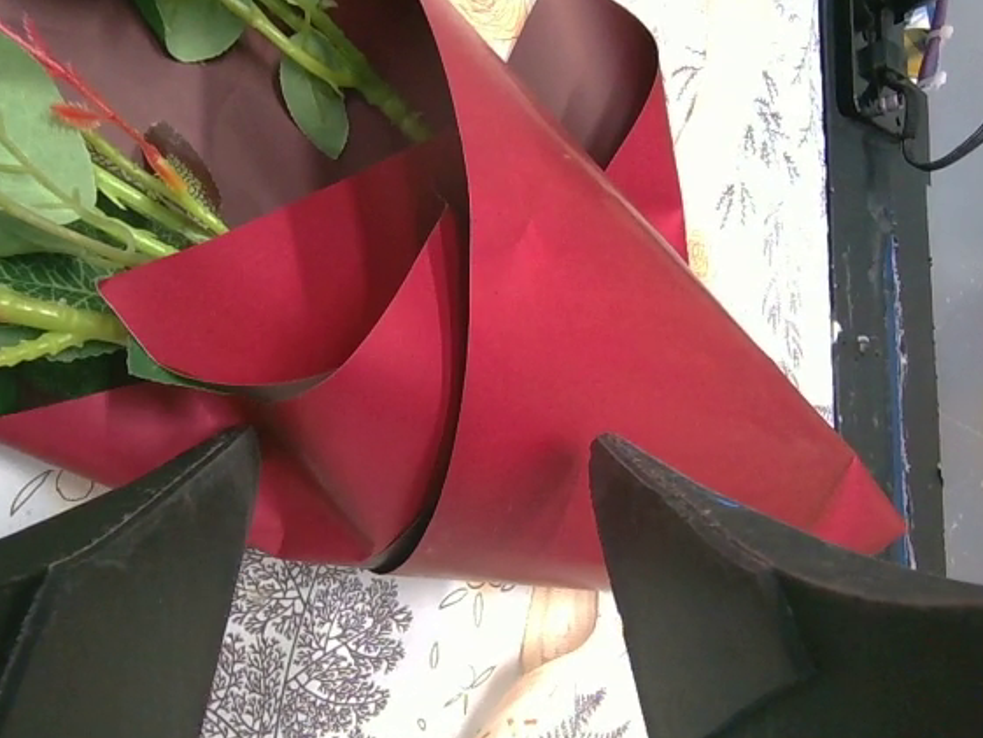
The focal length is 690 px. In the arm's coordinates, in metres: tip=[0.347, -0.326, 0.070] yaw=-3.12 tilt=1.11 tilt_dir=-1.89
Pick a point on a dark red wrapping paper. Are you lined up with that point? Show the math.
Dark red wrapping paper: pixel (431, 326)
Going straight down, the gripper lands at: (421, 447)
Gap right in the picture ≈ -0.010 m
Gap up in the picture ≈ 0.022 m
Picture right, in the arm's axes = (cos(yaw), sin(yaw)) = (cos(-3.12), sin(-3.12)) = (-1.000, -0.022)
Picture up, in the arm's axes = (-sin(yaw), cos(yaw)) = (0.022, -1.000)
Move = gap right · picture right + gap up · picture up = -0.010 · (-1.000, -0.022) + 0.022 · (0.022, -1.000) = (0.010, -0.022) m
New position = tip + move = (0.347, -0.326) + (0.010, -0.022) = (0.357, -0.348) m
Distance to move = √(0.010² + (-0.022)²) = 0.024 m
Lined up (within 0.02 m)? 0.024 ≥ 0.02, so no
